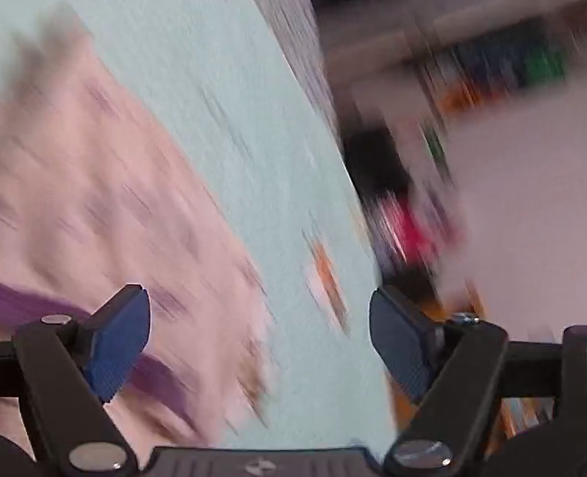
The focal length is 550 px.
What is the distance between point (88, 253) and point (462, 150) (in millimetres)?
2500

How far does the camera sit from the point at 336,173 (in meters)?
1.004

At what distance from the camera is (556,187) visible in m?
2.204

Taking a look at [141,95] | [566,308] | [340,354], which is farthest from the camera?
[566,308]

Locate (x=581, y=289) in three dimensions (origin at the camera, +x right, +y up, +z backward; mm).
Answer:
(1111, -228, -1927)

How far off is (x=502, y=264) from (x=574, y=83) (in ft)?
3.641

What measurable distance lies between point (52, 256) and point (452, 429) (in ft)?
0.521

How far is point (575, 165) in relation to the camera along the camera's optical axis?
2.221 metres

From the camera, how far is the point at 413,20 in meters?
2.613

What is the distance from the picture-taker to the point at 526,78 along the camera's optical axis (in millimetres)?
2576

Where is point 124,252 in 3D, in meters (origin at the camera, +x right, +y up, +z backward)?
(-0.070, -0.007, -0.223)

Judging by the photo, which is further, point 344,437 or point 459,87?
point 459,87

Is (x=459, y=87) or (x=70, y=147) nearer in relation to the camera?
(x=70, y=147)

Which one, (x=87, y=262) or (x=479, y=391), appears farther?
(x=87, y=262)

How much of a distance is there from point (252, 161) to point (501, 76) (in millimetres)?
2484

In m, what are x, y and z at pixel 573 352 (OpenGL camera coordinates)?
(0.048, -0.021, -0.086)

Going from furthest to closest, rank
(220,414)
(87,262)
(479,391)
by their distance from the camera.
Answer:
(220,414) > (87,262) > (479,391)

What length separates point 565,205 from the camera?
7.025 feet

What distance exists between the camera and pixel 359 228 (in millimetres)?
1039

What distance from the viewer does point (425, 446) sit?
67mm

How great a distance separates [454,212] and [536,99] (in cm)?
85.2

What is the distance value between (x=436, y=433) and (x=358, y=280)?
819 mm

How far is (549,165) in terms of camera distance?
2.284 meters
